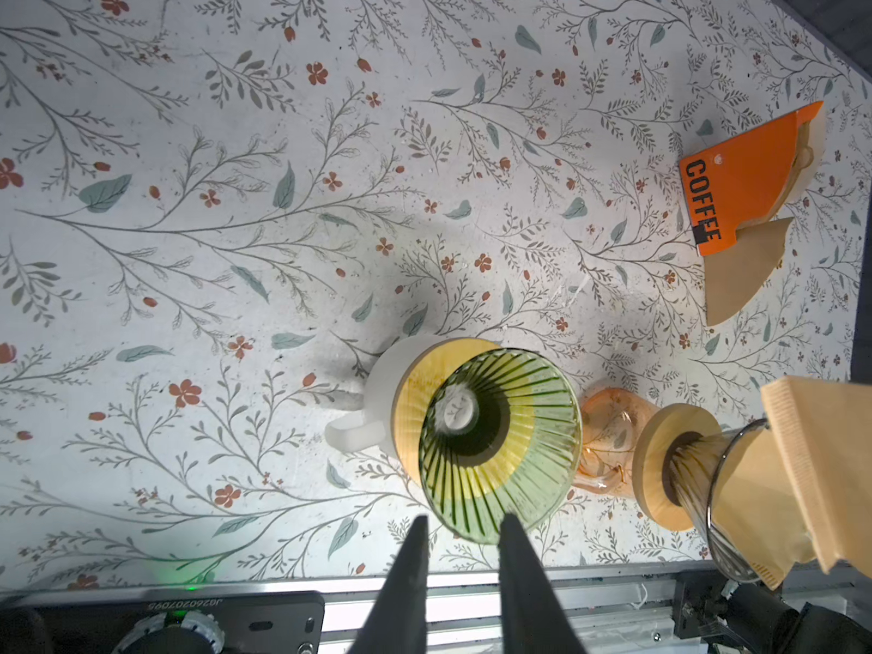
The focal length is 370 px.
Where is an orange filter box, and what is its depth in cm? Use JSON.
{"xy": [744, 175], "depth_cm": 38.3}
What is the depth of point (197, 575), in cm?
26.9
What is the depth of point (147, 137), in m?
0.25
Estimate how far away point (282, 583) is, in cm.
29.0
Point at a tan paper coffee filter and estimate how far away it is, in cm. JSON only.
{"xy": [759, 519], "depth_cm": 25.1}
